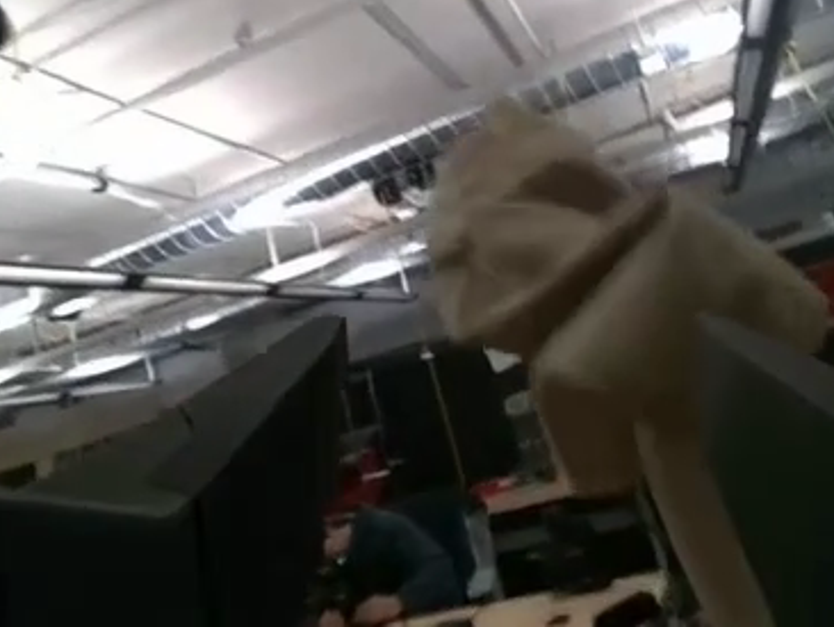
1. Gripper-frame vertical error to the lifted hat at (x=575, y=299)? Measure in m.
0.025 meters down.
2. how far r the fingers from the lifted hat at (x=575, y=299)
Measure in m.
0.076 meters.
